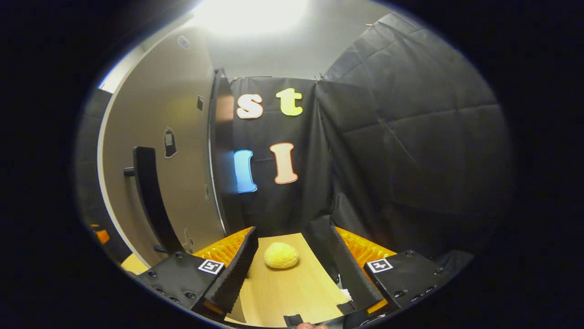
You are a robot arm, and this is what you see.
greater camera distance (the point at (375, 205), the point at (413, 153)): The point at (375, 205).
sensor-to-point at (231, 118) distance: 602 millimetres.
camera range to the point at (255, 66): 972 millimetres.
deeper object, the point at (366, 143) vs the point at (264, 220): The point at (264, 220).
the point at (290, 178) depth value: 1024 millimetres.
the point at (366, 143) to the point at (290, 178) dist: 581 millimetres.
